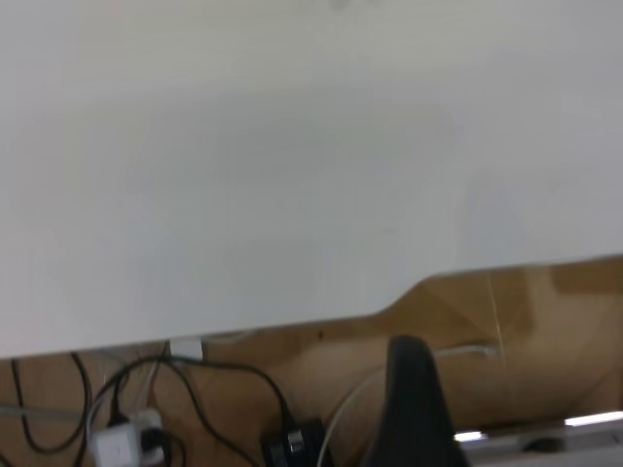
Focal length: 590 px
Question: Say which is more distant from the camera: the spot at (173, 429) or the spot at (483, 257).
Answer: The spot at (173, 429) is further away.

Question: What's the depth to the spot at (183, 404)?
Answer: About 120.4 cm.

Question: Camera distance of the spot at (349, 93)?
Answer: About 47.0 cm.

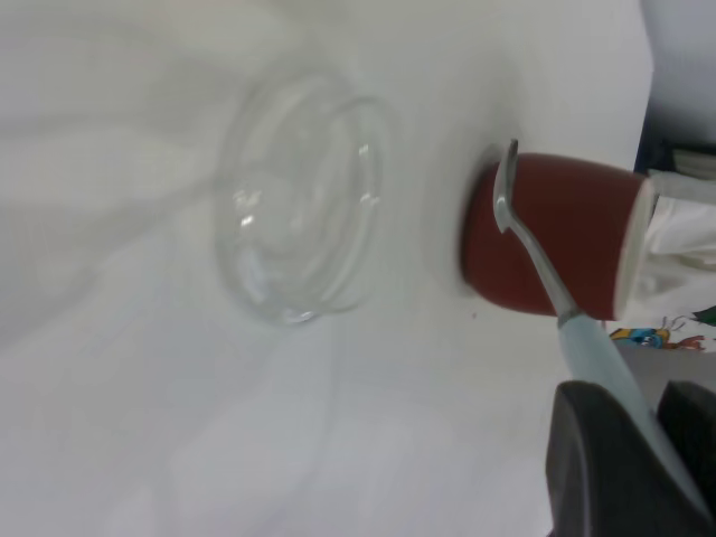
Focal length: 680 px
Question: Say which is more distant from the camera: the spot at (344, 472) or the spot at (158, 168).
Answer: The spot at (344, 472) is further away.

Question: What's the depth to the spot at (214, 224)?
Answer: About 20.8 cm.

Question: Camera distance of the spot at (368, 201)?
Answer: About 28.7 cm.

